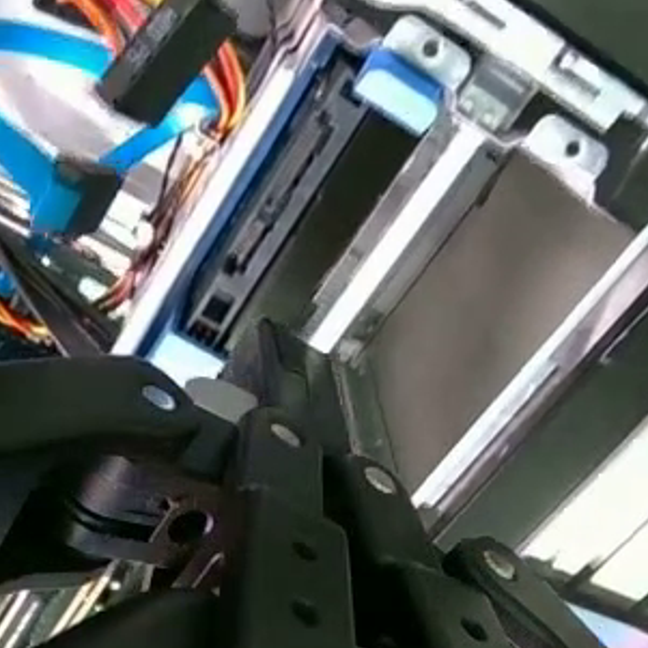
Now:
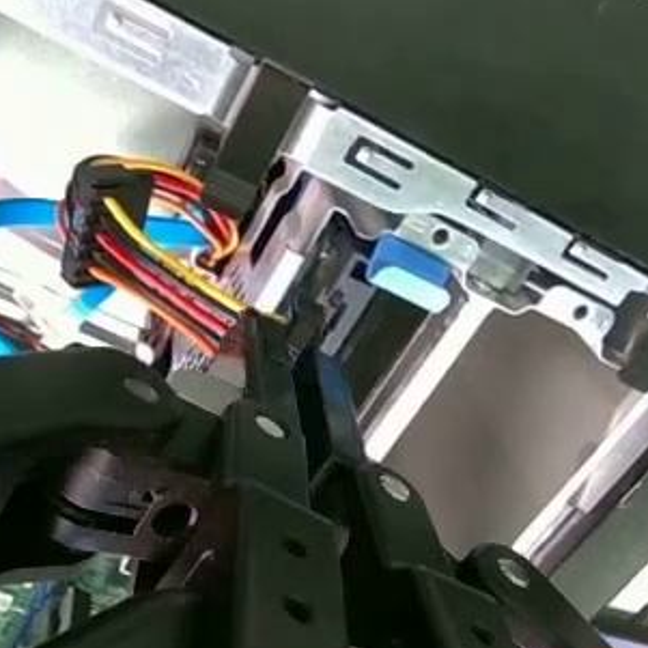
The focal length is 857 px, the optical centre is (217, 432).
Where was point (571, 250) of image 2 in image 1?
[562, 60]
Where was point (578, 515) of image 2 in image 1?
[559, 374]
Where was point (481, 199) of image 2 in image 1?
out of view
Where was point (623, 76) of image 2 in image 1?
out of view
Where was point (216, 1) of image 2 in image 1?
out of view
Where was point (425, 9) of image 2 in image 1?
out of view
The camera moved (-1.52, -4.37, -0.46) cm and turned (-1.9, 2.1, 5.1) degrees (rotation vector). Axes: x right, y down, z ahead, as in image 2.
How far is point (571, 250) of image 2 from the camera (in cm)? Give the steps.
Same point in image 1: (562, 60)
Lens distortion: small
With the camera's turn undone = (562, 60) rotated by (1.9, -2.1, -5.1) degrees = (496, 3)
Shift in y = 3 - 250 = -247 px
Pixels from centre = 3 - 432 = -429 px
Depth = (focal length · move down - pixels from centre · move ahead) / shift = (857 · (-4.37) - (-429) · (-0.46)) / (-247) = (-3745.09 - 197.34) / (-247) = -3942.43 / (-247) = 16.0 cm
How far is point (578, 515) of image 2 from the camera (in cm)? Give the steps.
Same point in image 1: (559, 374)
Lens distortion: small
With the camera's turn undone = (559, 374) rotated by (1.9, -2.1, -5.1) degrees = (517, 318)
Shift in y = 318 - 515 = -197 px
Pixels from centre = 318 - 432 = -114 px
Depth = (focal length · move down - pixels from centre · move ahead) / shift = (857 · (-4.37) - (-114) · (-0.46)) / (-197) = (-3745.09 - 52.44) / (-197) = -3797.53 / (-197) = 19.3 cm
